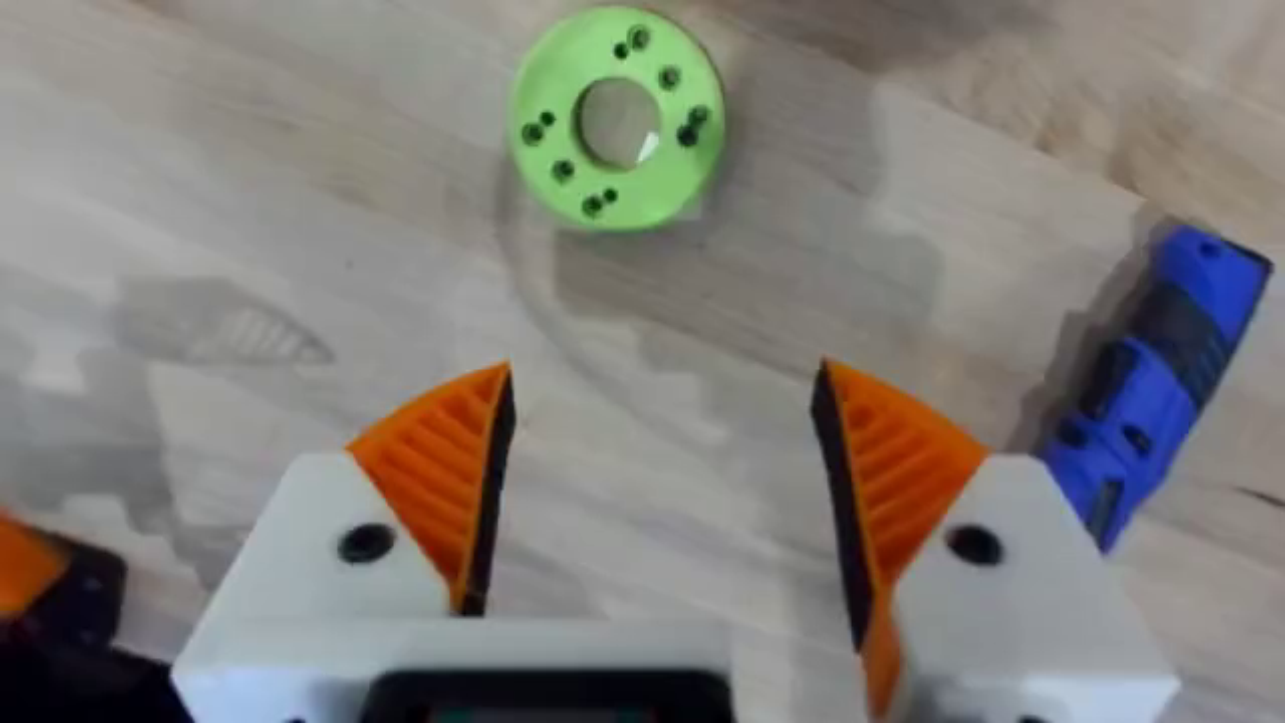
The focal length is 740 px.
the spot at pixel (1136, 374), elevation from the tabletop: 0.034 m
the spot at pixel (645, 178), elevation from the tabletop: 0.021 m
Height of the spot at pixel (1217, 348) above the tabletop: 0.038 m
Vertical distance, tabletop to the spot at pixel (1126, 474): 0.043 m
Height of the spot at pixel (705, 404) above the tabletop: 0.000 m
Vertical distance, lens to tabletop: 0.330 m
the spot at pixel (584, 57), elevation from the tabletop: 0.020 m
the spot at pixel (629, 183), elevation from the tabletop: 0.021 m
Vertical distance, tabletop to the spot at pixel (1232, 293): 0.036 m
